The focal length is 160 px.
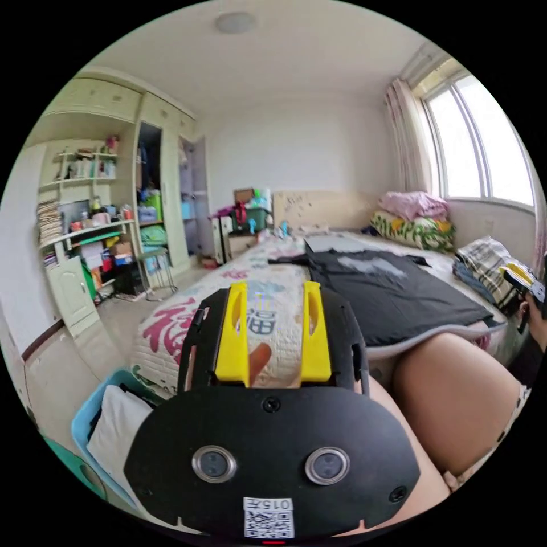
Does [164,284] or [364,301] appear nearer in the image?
[364,301]

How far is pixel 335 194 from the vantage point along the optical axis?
9.564 feet

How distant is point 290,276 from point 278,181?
3059mm

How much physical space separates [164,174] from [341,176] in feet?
11.886

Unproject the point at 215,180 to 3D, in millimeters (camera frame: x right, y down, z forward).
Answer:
(-1422, -2336, 3248)

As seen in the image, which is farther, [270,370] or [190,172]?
[190,172]

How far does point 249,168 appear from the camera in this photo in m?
3.053

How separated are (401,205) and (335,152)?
74.78 inches

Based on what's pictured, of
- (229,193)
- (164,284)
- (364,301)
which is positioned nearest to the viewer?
(364,301)

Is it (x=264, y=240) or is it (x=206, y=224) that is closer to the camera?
(x=264, y=240)

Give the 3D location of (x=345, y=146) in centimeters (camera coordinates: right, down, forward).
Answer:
(148.4, -280.1, 248.4)

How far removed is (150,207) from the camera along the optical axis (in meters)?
2.315

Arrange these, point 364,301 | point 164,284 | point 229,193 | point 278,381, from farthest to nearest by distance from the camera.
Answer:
point 229,193, point 164,284, point 364,301, point 278,381

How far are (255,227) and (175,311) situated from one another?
2.844 meters

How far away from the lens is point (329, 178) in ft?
9.312

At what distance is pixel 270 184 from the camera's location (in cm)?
312.3

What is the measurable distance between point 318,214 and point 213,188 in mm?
2515

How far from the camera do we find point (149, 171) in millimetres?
2054

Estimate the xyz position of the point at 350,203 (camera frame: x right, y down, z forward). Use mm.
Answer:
(1566, -1573, 2896)

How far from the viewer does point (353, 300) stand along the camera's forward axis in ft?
1.693

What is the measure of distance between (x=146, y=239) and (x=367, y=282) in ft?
11.109

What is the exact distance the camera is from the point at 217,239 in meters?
3.100

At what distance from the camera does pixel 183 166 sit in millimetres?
2959
